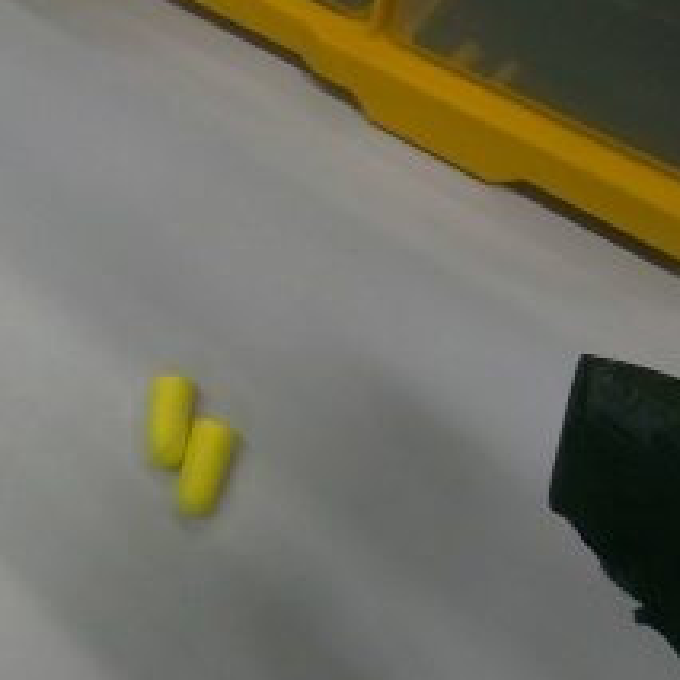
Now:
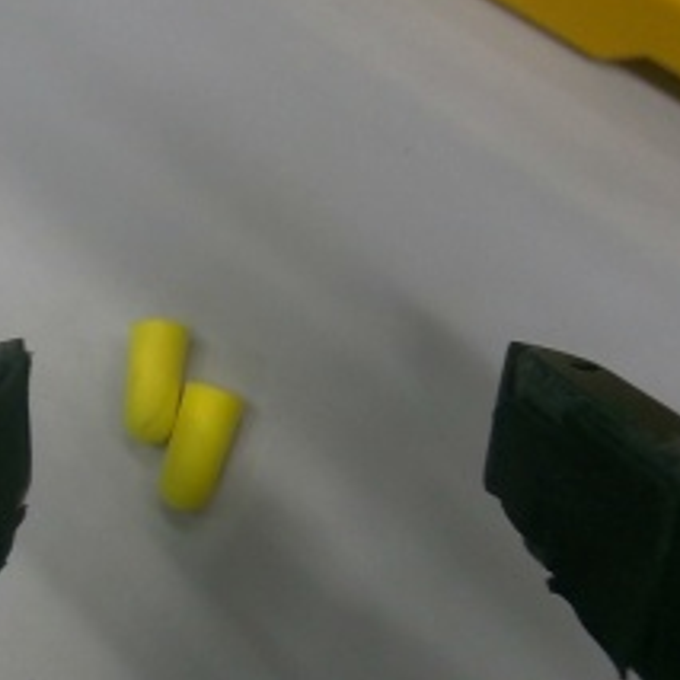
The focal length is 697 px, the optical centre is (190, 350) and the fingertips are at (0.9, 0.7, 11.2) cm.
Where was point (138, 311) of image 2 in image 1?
[154, 372]
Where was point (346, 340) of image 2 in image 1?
[317, 389]
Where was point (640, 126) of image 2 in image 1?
[526, 229]
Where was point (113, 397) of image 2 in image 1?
[138, 435]
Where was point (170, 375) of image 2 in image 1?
[180, 417]
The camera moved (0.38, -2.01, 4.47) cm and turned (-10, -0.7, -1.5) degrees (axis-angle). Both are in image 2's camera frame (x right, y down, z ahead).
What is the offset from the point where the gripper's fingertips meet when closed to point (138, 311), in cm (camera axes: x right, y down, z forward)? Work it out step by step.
Match in image 1: (154, 372)
Lens distortion: small
With the camera's turn undone = (154, 372) rotated by (10, 0.7, 1.5) degrees = (163, 249)
Shift in y = 249 − 311 = -62 px
Pixels from centre = 249 − 350 = -101 px
Depth = (focal length × move down − pixels from centre × move ahead) ÷ shift = (697 × (-2.01) − (-101) × 4.47) ÷ (-62) = (-1400.97 − (-451.47)) ÷ (-62) = -949.5 ÷ (-62) = 15.3 cm
Right of the camera = (x − centre x) × depth ÷ focal length = (138 − 190) × 15.3 ÷ 697 = -1.1 cm
Down from the camera = (y − centre y) × depth ÷ focal length = (311 − 350) × 15.3 ÷ 697 = -0.9 cm
From the fingertips = (right, down, depth) − fingertips = (-1.1, -0.9, 15.3) − (0.9, 0.7, 11.2) = (-2.0, -1.6, 4.1) cm
Between the fingers? no
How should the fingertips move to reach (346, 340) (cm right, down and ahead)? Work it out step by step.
Match in image 1: (317, 389)
Lens distortion: small
With the camera's turn undone = (317, 389) rotated by (10, 0.7, 1.5) degrees = (327, 270)
Shift in y = 270 − 340 = -70 px
Pixels from centre = 270 − 350 = -80 px
Depth = (focal length × move down − pixels from centre × move ahead) ÷ shift = (697 × (-2.01) − (-80) × 4.47) ÷ (-70) = (-1400.97 − (-357.6)) ÷ (-70) = -1043.37 ÷ (-70) = 14.9 cm
Right of the camera = (x − centre x) × depth ÷ focal length = (346 − 190) × 14.9 ÷ 697 = 3.3 cm
Down from the camera = (y − centre y) × depth ÷ focal length = (340 − 350) × 14.9 ÷ 697 = -0.2 cm
From the fingertips = (right, down, depth) − fingertips = (3.3, -0.2, 14.9) − (0.9, 0.7, 11.2) = (2.4, -0.9, 3.7) cm
Between the fingers? no
